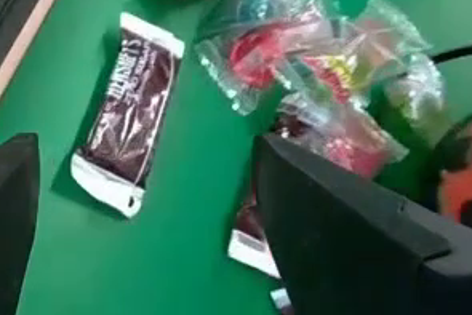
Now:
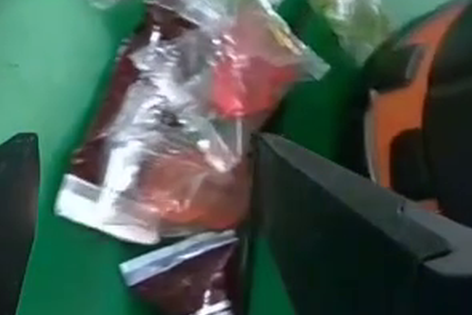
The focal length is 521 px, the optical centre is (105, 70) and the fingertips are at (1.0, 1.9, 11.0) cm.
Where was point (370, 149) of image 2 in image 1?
[444, 212]
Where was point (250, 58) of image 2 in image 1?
[352, 148]
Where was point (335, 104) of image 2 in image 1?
[415, 180]
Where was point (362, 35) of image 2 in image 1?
[431, 129]
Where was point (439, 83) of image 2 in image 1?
out of view
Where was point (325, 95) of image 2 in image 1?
[407, 173]
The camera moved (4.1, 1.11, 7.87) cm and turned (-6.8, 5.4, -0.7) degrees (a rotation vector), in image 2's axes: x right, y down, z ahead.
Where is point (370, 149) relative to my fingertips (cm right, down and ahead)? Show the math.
In image 1: (444, 212)
Lens distortion: small
Without the rotation = (444, 212) rotated by (6.8, -5.4, 0.7) degrees = (370, 145)
Parallax in y = 145 - 149 = -4 px, too small to triangulate
Estimated depth ~ 15.7 cm
Right of the camera = (x - centre x) * depth / focal length = (370 - 105) * 15.7 / 521 = 8.0 cm
Down from the camera = (y - centre y) * depth / focal length = (149 - 70) * 15.7 / 521 = 2.4 cm
Offset = (right, down, depth) - fingertips = (8.0, 2.4, 15.7) - (1.0, 1.9, 11.0) = (7.0, 0.5, 4.7) cm
Between the fingers? no
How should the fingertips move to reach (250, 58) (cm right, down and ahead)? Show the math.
In image 1: (352, 148)
Lens distortion: small
Without the rotation = (352, 148) rotated by (6.8, -5.4, 0.7) degrees = (291, 86)
Parallax in x = 291 - 250 = 41 px
Pixels from centre = 291 - 105 = 186 px
Depth = (focal length * move right - pixels from centre * move ahead) / parallax = (521 * 4.1 - 186 * 7.87) / 41 = (2136.1 - 1463.82) / 41 = 672.28 / 41 = 16.4 cm
Right of the camera = (x - centre x) * depth / focal length = (250 - 105) * 16.4 / 521 = 4.6 cm
Down from the camera = (y - centre y) * depth / focal length = (58 - 70) * 16.4 / 521 = -0.4 cm
Offset = (right, down, depth) - fingertips = (4.6, -0.4, 16.4) - (1.0, 1.9, 11.0) = (3.6, -2.3, 5.4) cm
Between the fingers? no
